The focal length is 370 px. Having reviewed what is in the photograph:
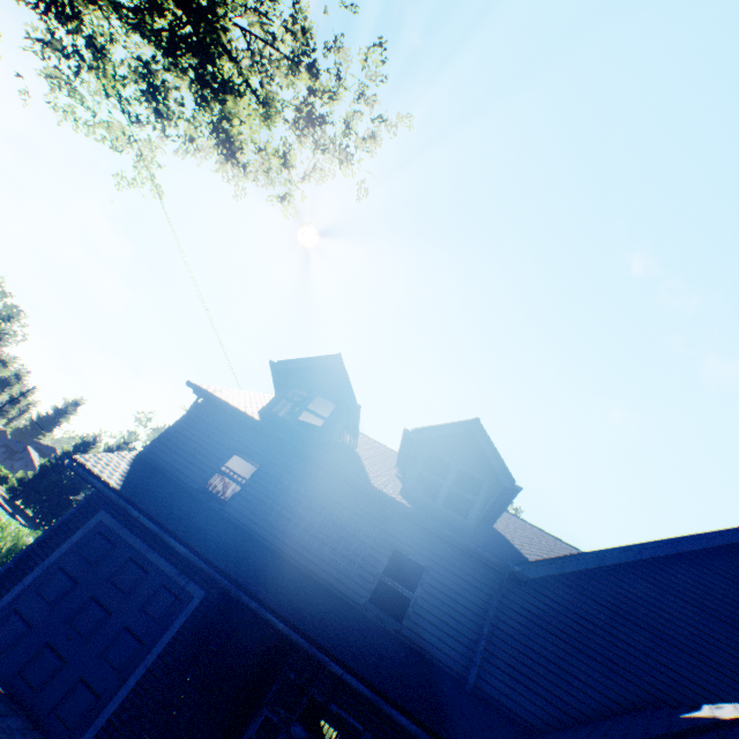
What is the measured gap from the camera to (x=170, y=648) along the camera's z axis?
7359 millimetres

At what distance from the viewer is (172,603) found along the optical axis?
7918mm

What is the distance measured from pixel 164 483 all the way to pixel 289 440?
3224mm

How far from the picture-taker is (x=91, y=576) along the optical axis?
8148 millimetres

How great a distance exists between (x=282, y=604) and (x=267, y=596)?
1.07 feet

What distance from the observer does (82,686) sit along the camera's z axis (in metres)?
6.93

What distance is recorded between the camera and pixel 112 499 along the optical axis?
311 inches

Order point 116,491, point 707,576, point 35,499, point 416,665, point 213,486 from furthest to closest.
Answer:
point 35,499 → point 213,486 → point 707,576 → point 116,491 → point 416,665

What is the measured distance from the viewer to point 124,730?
21.5 feet

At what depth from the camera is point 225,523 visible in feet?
29.0

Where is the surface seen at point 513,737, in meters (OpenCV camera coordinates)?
(2.54, 6.50, 6.53)

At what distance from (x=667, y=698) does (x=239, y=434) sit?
11322 mm

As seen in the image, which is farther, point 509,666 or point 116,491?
point 116,491

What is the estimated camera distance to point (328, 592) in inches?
318

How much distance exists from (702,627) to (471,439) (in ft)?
21.1

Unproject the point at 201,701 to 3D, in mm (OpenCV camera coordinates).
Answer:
(-3121, 6166, 6863)

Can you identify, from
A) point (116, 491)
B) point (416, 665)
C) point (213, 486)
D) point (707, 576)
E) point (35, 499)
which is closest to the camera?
point (416, 665)

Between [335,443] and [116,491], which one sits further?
[335,443]

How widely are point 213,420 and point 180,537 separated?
403 centimetres

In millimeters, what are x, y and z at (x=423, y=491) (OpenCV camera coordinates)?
(2336, 5301, 16078)

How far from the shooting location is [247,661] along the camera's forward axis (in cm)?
731

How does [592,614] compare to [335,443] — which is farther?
[335,443]

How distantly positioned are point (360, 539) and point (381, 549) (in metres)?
0.54
